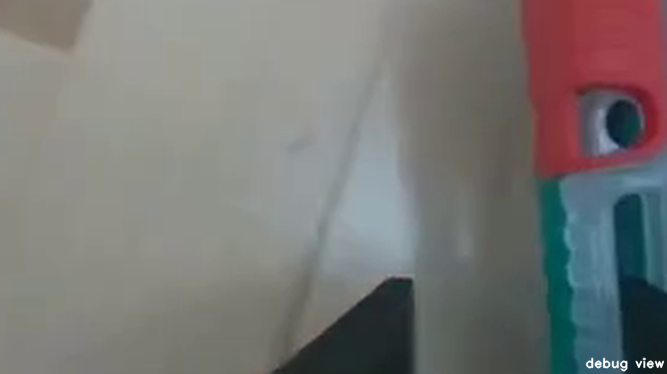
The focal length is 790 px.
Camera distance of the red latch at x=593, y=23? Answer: It's 8.9 centimetres away.
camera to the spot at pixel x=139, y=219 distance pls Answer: Close to 11.5 centimetres.
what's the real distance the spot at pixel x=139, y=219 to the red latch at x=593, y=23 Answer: Straight line: 6.7 centimetres.
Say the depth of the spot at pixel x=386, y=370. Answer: Looks like 8.0 centimetres.
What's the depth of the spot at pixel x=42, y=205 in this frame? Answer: 11.3 centimetres from the camera.
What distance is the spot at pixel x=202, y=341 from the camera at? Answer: That's 11.7 centimetres.
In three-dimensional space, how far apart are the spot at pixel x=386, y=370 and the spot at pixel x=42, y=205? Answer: About 5.8 centimetres.
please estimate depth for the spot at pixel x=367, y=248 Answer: Roughly 12.2 centimetres from the viewpoint.
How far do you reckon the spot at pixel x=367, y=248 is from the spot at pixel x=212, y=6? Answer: Around 4.3 centimetres.
